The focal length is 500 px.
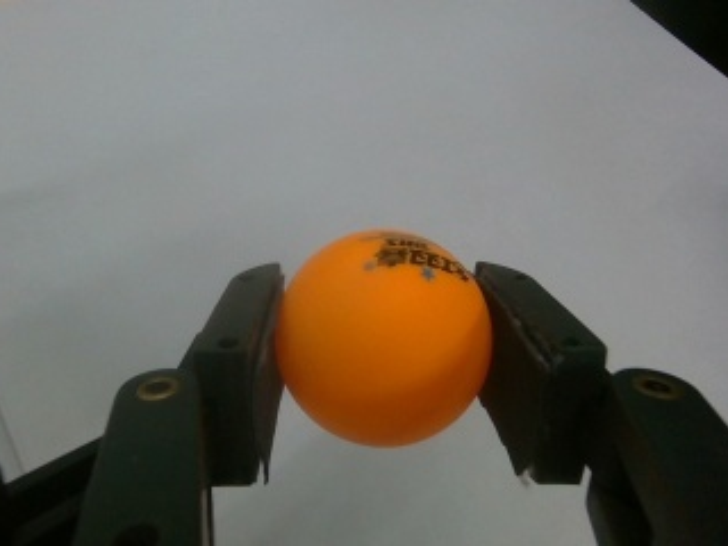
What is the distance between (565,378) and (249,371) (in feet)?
0.14

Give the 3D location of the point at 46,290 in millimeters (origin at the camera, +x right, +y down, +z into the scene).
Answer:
(-123, 7, 182)

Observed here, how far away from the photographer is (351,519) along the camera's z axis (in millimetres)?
176

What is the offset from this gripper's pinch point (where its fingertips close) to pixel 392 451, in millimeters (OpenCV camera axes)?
(9, 62, 80)

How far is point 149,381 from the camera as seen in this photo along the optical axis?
0.223 ft

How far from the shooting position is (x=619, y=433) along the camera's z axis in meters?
0.06

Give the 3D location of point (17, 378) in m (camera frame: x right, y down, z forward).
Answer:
(-0.121, 0.037, 0.163)

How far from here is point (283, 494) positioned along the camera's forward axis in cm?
17.3

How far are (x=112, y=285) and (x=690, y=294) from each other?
30.9 centimetres

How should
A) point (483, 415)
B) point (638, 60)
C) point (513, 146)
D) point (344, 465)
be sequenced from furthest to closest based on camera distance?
point (638, 60) > point (513, 146) > point (483, 415) > point (344, 465)

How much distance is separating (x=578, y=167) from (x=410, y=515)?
247 mm

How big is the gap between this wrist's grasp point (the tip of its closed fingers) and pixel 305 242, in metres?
0.12

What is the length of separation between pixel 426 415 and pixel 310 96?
246mm

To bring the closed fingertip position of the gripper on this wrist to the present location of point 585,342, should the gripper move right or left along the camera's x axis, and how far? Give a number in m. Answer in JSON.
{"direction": "right", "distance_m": 0.029}

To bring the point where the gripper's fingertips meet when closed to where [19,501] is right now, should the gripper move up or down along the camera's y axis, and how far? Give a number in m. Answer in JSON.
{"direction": "down", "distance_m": 0.020}

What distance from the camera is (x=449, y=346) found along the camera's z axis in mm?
70

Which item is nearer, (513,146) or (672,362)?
(672,362)

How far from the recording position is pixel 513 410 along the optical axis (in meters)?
0.08

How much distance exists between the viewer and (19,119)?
0.21 meters

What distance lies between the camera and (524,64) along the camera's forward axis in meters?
0.38

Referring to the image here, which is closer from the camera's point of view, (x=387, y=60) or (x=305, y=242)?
(x=305, y=242)

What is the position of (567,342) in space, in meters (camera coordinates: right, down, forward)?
(0.029, 0.010, 0.072)

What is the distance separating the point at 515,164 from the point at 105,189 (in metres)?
0.23

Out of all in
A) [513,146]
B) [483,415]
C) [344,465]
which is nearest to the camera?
[344,465]

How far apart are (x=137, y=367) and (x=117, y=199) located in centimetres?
7.9

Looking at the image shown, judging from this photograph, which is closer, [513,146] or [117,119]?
[117,119]

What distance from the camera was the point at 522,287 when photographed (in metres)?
0.09
